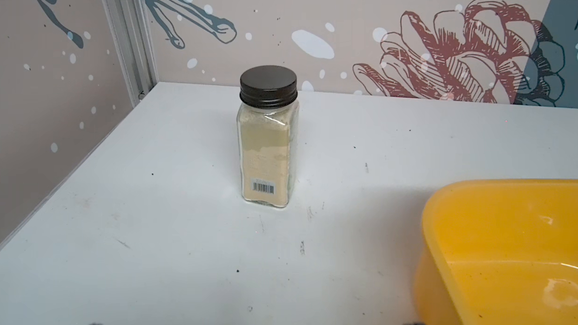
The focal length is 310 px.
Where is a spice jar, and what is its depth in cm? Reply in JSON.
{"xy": [269, 96], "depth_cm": 21.3}
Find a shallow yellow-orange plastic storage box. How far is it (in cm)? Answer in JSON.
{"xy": [561, 282], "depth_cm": 20.5}
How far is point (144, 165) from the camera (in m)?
0.324
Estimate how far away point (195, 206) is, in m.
0.278
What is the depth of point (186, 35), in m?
0.459
